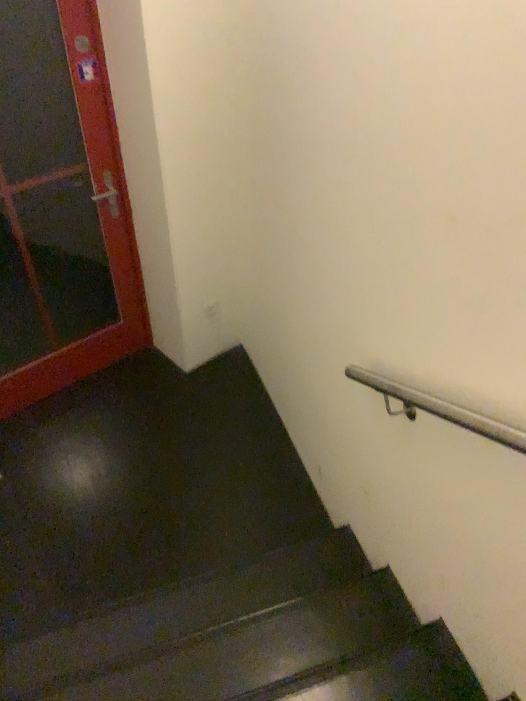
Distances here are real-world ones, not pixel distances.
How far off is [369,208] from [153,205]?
1350 mm

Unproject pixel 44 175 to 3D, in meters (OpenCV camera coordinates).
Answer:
(-0.96, -0.74, 2.58)

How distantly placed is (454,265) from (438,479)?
0.60 m

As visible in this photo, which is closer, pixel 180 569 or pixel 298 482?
pixel 180 569

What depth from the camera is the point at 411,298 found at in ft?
4.75

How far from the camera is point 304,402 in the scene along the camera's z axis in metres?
2.49

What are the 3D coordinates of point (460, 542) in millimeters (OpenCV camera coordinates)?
(509, 511, 1498)

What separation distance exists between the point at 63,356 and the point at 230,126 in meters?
1.43

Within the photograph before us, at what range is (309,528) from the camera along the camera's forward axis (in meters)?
2.36

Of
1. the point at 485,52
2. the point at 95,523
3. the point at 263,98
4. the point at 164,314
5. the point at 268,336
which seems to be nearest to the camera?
the point at 485,52

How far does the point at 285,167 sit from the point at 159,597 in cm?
160

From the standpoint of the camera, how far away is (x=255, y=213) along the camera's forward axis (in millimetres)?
2578

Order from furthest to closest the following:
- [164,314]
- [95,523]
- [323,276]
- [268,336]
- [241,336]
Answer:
[241,336] → [164,314] → [268,336] → [95,523] → [323,276]

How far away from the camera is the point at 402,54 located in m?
1.24

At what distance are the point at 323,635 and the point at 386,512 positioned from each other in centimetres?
43

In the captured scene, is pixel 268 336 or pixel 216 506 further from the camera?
pixel 268 336

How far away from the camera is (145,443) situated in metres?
2.79

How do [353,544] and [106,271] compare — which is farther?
[106,271]

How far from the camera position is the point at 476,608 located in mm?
1480

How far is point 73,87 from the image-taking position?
2.46m

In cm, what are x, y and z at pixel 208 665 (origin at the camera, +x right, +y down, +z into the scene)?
(-16, 95, 173)

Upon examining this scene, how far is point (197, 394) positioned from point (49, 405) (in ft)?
2.46

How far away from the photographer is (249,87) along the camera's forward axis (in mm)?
2289
